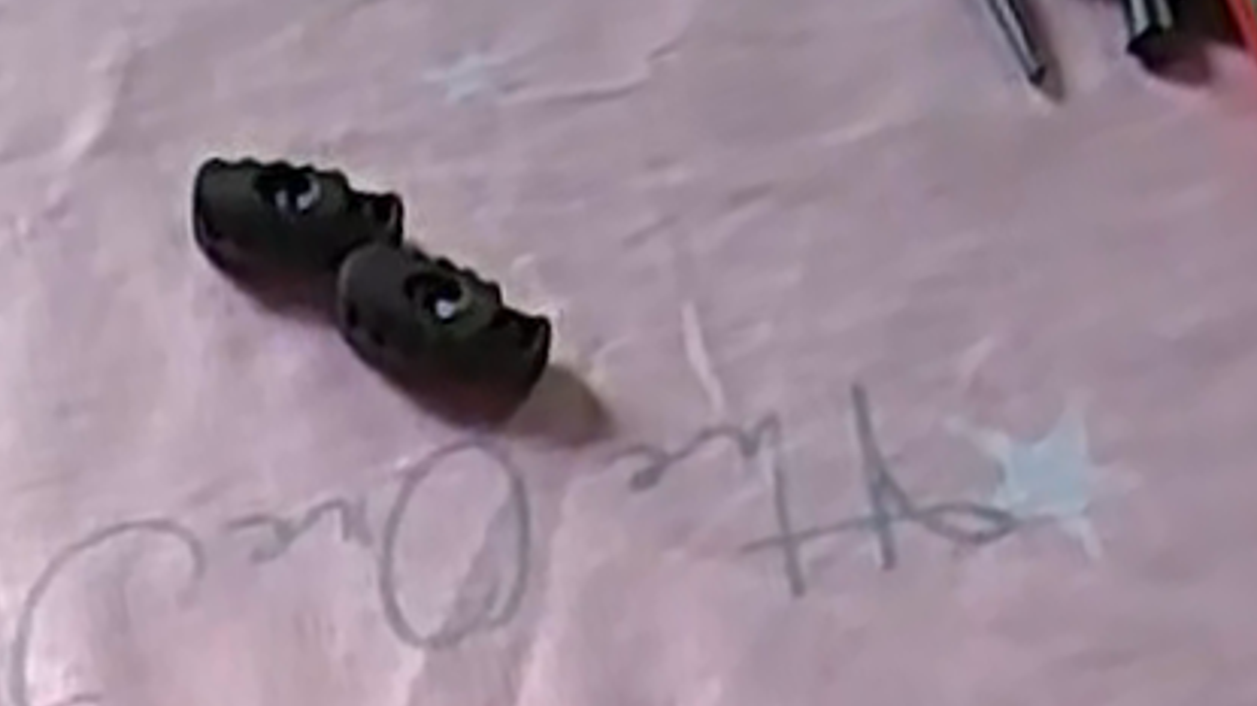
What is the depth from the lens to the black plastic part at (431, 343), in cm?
32.3
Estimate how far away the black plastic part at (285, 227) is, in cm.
33.3
